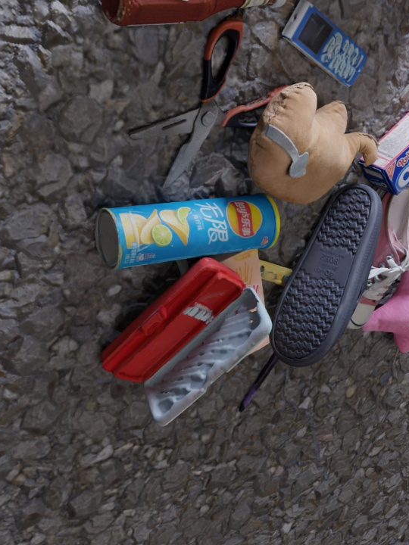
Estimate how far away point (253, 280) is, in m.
0.905
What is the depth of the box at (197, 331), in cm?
83.4
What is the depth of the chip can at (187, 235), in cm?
81.7
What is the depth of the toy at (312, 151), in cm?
86.9
